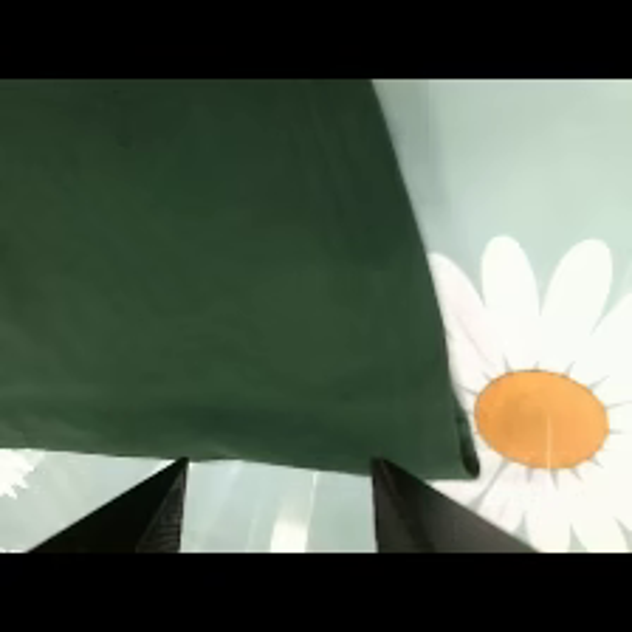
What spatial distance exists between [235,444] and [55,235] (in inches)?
4.58

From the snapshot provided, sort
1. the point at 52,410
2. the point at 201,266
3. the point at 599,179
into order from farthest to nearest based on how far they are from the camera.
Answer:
1. the point at 52,410
2. the point at 201,266
3. the point at 599,179

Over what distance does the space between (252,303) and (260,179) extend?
4.9cm

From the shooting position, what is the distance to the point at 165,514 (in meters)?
0.17

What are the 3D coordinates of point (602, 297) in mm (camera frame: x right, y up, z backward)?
(93, 15, -184)

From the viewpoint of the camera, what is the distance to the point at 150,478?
0.17m

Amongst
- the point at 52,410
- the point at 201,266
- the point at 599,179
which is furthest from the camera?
the point at 52,410

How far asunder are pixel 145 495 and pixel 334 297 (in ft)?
0.31

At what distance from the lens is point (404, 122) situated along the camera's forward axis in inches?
6.98

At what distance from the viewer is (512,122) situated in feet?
0.55

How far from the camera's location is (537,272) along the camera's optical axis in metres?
0.19

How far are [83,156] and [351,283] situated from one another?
4.12 inches

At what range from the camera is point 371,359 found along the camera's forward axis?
0.23 m

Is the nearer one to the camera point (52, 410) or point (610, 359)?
point (610, 359)

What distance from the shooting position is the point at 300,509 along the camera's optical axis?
30.0 cm

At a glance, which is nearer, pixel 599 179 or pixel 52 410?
pixel 599 179

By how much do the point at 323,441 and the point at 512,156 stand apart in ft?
0.45

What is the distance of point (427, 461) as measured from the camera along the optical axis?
24.9 cm

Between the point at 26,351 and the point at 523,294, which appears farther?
the point at 26,351

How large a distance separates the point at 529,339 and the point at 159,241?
0.13m

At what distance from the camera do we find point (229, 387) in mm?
268

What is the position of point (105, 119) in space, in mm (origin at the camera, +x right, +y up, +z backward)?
(-56, 77, -215)

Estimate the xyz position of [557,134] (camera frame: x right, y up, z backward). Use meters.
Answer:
(0.071, 0.055, -0.164)
